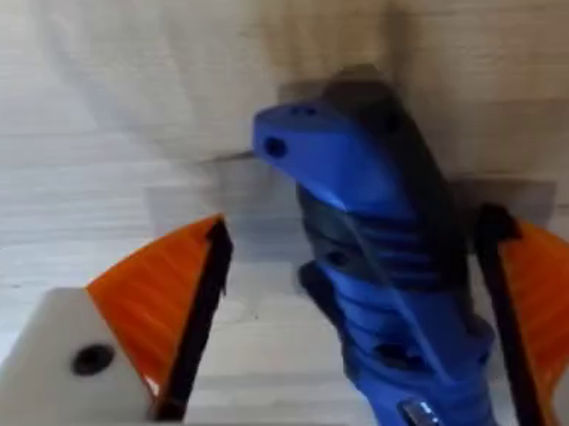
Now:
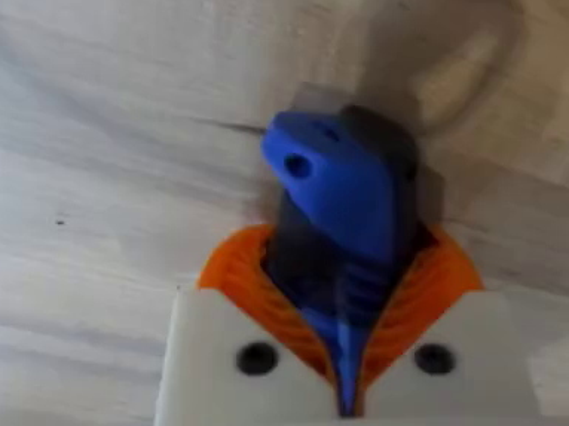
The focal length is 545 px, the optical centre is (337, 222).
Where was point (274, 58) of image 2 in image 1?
[240, 84]
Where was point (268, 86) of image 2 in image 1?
[246, 110]
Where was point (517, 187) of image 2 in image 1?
[518, 108]
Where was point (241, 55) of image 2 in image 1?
[213, 93]
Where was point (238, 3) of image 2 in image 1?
[191, 51]
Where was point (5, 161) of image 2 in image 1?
[79, 252]
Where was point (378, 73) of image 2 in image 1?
[332, 58]
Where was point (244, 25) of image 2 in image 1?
[204, 67]
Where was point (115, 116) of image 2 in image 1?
[141, 184]
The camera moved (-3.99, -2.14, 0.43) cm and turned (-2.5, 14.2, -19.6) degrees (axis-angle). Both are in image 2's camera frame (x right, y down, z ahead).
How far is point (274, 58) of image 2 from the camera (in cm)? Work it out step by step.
Same point in image 1: (240, 84)
Lens distortion: small
With the camera's turn undone = (240, 84) rotated by (2.5, -14.2, 19.6) degrees = (154, -2)
Shift in x = 154 - 274 = -120 px
Pixels from centre = 154 - 337 = -183 px
Depth = (focal length × move right - pixels from centre × move ahead) / shift = (545 × (-3.99) - (-183) × 0.43) / (-120) = (-2174.55 - (-78.69)) / (-120) = -2095.86 / (-120) = 17.5 cm
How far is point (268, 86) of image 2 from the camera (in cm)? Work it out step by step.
Same point in image 1: (246, 110)
Lens distortion: small
With the camera's turn undone = (246, 110) rotated by (2.5, -14.2, 19.6) degrees = (151, 27)
Shift in x = 151 - 268 = -117 px
Pixels from centre = 151 - 337 = -186 px
Depth = (focal length × move right - pixels from centre × move ahead) / shift = (545 × (-3.99) - (-186) × 0.43) / (-117) = (-2174.55 - (-79.98)) / (-117) = -2094.57 / (-117) = 17.9 cm
